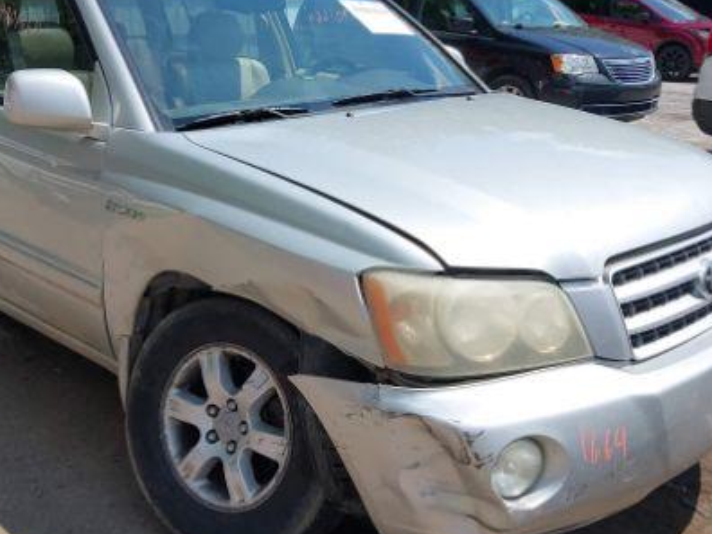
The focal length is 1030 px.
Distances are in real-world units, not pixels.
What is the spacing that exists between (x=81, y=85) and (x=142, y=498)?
1.43 metres

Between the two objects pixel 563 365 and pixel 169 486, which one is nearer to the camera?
pixel 563 365

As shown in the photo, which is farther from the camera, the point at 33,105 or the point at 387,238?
the point at 33,105

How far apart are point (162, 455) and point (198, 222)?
0.77 m

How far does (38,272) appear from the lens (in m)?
3.69

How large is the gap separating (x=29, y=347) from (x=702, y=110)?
681 cm

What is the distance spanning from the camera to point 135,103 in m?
3.27

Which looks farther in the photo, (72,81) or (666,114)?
(666,114)

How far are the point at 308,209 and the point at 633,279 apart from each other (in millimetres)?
884

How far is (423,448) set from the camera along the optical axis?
2499mm

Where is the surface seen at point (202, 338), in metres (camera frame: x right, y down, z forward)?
(-0.45, 0.21, 2.99)

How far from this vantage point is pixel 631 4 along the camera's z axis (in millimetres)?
18464

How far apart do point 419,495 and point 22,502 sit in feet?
5.36

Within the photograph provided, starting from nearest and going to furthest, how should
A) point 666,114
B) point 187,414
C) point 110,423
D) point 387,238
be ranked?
point 387,238
point 187,414
point 110,423
point 666,114

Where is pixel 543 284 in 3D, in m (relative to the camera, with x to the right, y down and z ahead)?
(0.47, 0.04, 2.61)

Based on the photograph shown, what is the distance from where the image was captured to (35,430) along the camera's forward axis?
13.2 feet

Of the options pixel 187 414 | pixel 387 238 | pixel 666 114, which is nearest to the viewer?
pixel 387 238

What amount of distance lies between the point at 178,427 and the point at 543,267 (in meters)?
1.26

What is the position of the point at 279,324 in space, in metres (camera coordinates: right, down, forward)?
(-0.21, 0.16, 2.82)

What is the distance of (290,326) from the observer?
9.23 feet

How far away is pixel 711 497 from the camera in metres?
3.66

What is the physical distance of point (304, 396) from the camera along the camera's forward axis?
2685 mm

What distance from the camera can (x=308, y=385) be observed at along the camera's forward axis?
266 cm
